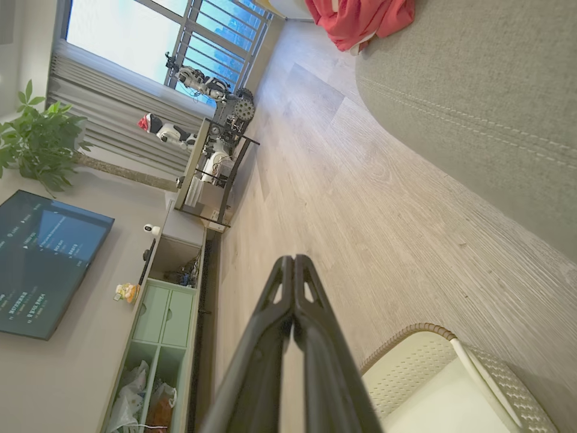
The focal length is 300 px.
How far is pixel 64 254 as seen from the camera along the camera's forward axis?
2.19 m

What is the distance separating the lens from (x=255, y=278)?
1572 millimetres

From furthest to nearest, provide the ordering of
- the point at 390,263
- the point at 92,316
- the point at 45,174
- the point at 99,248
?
the point at 45,174 > the point at 99,248 > the point at 92,316 > the point at 390,263

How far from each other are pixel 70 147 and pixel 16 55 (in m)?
1.14

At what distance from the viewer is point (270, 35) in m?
3.23

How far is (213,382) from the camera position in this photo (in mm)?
1629

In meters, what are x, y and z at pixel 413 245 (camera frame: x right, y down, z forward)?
(0.282, 0.065, 0.680)

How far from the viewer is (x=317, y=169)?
1.28m

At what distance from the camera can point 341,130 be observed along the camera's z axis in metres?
1.20

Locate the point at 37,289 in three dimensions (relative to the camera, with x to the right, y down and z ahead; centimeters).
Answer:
(-160.8, 46.9, 191.6)

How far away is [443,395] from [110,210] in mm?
3013

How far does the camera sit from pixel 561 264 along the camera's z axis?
1.370ft

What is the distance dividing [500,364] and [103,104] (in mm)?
4145

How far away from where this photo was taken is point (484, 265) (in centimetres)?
52.0

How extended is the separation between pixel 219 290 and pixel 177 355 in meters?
0.57

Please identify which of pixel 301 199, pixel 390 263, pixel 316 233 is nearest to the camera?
pixel 390 263

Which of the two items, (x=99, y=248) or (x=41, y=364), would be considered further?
(x=99, y=248)

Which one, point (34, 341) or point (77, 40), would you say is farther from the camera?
point (77, 40)

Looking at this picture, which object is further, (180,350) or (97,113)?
(97,113)

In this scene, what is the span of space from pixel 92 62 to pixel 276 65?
2120 mm

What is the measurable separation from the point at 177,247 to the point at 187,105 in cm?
197.7

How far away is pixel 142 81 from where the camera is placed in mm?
3427

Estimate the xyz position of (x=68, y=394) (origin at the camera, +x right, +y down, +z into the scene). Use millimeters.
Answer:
(-1165, 941, 1571)
